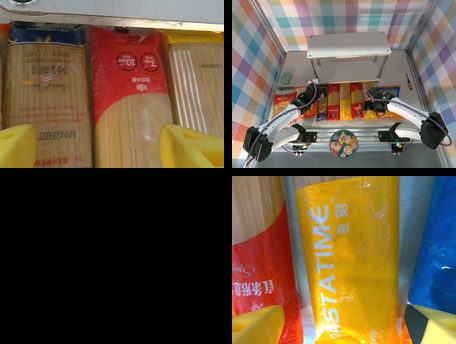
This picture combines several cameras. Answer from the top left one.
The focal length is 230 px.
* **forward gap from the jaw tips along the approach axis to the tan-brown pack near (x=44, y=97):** 9 cm.
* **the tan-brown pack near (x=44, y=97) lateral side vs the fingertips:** Left.
